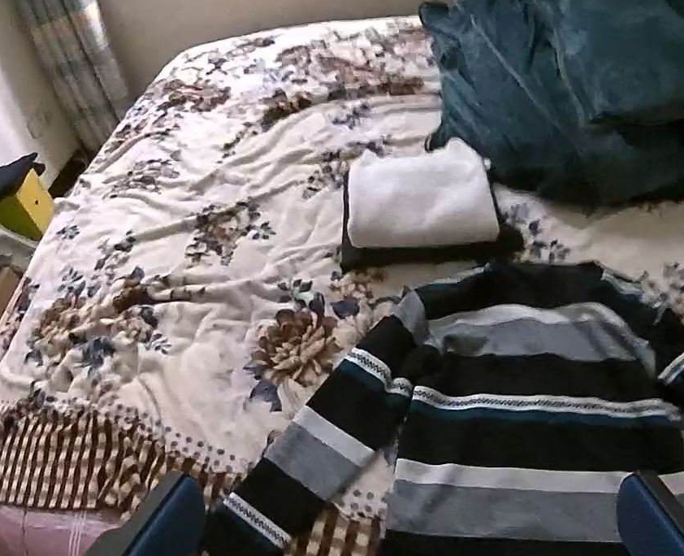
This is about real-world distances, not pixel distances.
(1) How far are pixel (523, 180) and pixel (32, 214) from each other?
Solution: 64.0 in
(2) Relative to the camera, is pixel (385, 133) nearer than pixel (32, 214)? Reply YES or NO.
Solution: YES
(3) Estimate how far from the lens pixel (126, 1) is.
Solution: 66.3 in
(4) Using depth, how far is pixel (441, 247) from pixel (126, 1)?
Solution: 70.7 in
